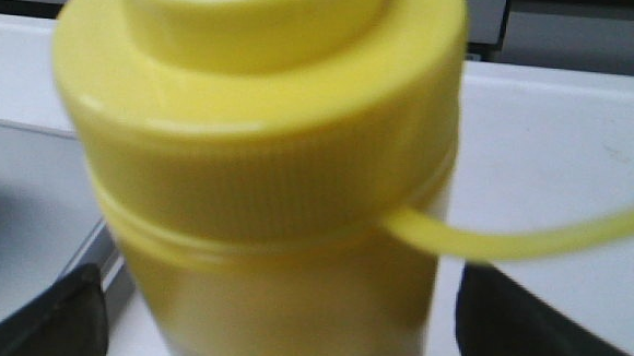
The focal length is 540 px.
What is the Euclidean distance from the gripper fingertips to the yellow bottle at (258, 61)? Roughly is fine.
0.07 m

